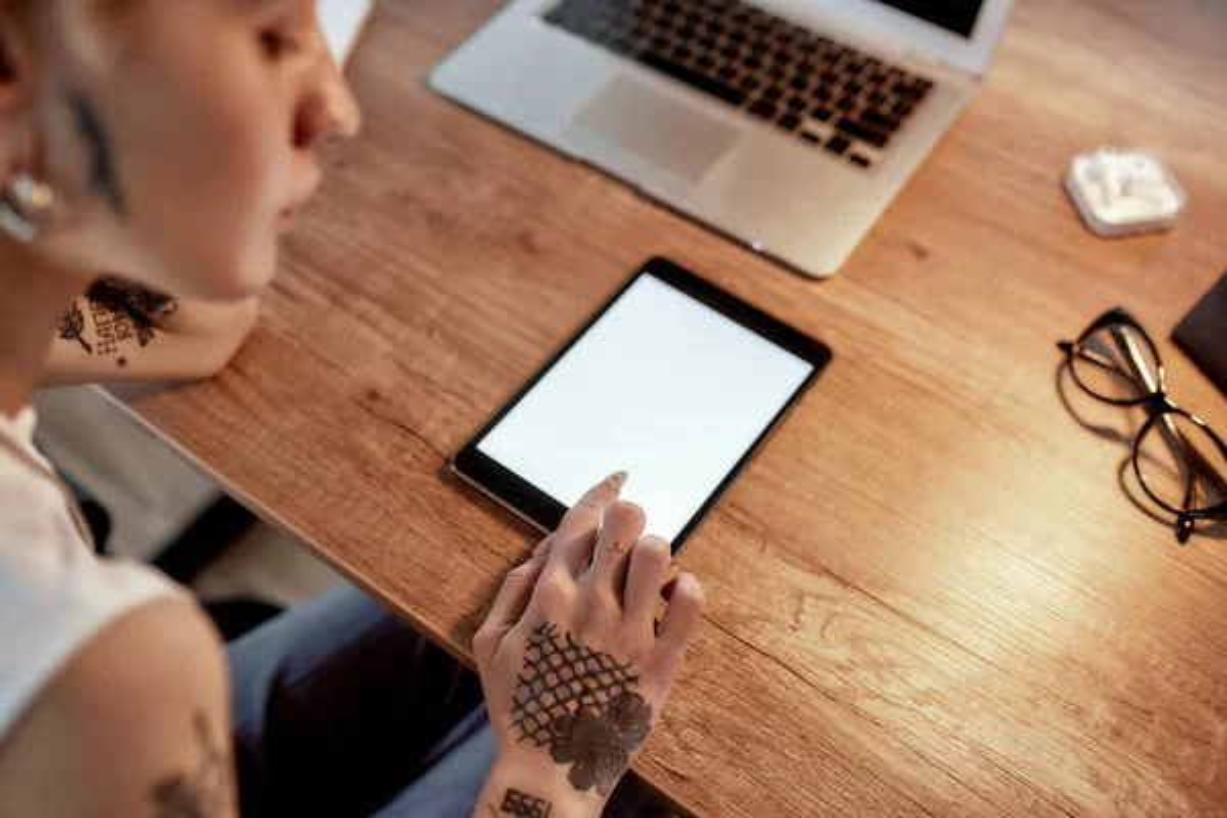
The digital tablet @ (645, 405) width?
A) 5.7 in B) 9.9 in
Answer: A
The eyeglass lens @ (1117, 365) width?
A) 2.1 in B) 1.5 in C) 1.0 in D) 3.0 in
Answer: A
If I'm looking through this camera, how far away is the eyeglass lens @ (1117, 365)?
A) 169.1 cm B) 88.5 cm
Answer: B
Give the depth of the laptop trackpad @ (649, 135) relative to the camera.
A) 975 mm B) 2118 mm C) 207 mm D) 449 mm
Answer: A
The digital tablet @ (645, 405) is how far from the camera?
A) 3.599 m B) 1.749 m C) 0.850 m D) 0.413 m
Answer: C
